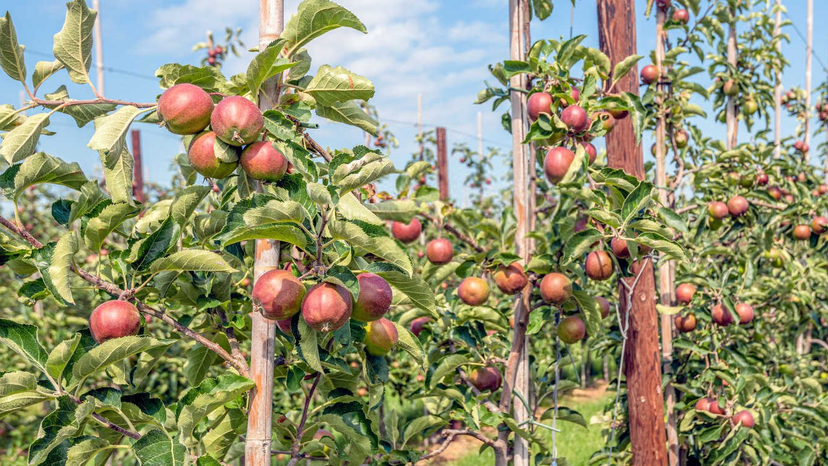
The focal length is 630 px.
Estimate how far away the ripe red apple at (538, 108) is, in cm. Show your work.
Opposite edges: (536, 92), (536, 119)
Physical span ≈ 9.3 cm
Apparent span = 119 - 92 = 27 px
Distance from the camera = focal length × physical span / apparent span = 630 × 9.3 / 27 = 217.0 cm
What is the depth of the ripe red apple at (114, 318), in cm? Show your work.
Opposite edges: (89, 321), (140, 321)
Physical span ≈ 9.9 cm
Apparent span = 140 - 89 = 51 px
Distance from the camera = focal length × physical span / apparent span = 630 × 9.9 / 51 = 122.3 cm
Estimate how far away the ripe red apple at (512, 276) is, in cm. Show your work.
Opposite edges: (497, 286), (524, 271)
Physical span ≈ 10.5 cm
Apparent span = √((524 - 497)² + (286 - 271)²) = 31 px
Distance from the camera = focal length × physical span / apparent span = 630 × 10.5 / 31 = 213.4 cm
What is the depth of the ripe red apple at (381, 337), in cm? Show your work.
Opposite edges: (382, 317), (382, 356)
Physical span ≈ 8.7 cm
Apparent span = 356 - 317 = 39 px
Distance from the camera = focal length × physical span / apparent span = 630 × 8.7 / 39 = 140.5 cm
